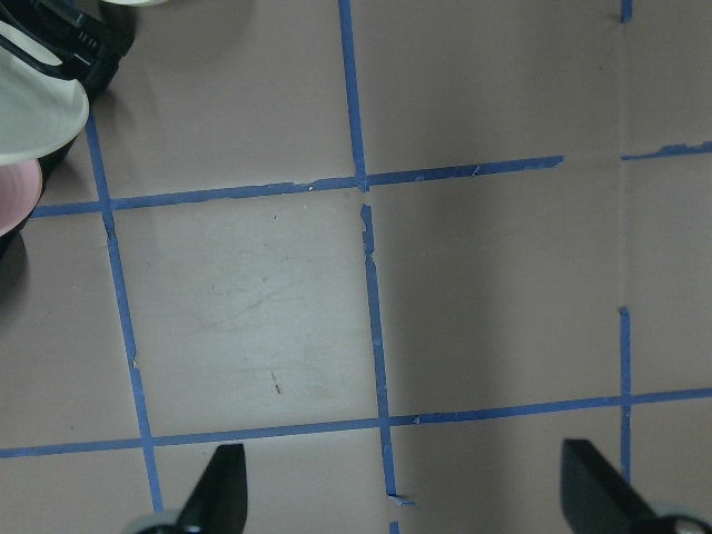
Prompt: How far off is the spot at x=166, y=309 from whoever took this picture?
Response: About 50.8 cm

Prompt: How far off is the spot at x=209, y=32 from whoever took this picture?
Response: About 46.2 cm

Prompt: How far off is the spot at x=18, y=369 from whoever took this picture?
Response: About 52.1 cm

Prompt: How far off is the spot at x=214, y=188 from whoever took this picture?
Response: About 48.6 cm

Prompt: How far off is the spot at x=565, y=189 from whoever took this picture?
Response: About 47.6 cm

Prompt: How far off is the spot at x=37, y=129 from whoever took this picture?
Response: About 41.6 cm

